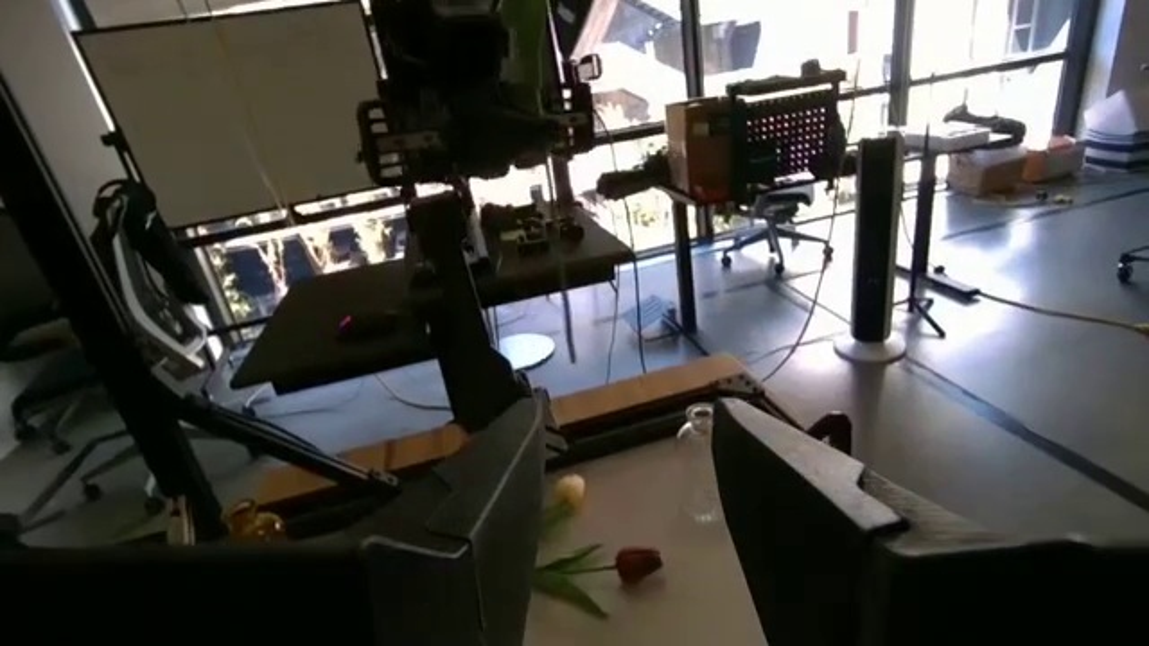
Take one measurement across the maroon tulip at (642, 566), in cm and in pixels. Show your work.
True size: about 4.7 cm
Endpoints: (614, 566), (661, 566)
Size in the image = 661 - 614 = 47 px
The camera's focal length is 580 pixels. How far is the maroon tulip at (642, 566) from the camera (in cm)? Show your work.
Depth = focal length * true size / size in the image = 580 * 4.7 / 47 = 58.0 cm
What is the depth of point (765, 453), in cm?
8.1
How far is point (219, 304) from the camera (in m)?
3.235
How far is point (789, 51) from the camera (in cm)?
374.0
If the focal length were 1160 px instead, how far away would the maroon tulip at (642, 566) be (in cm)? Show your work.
Depth = focal length * true size / size in the image = 1160 * 4.7 / 47 = 116.0 cm
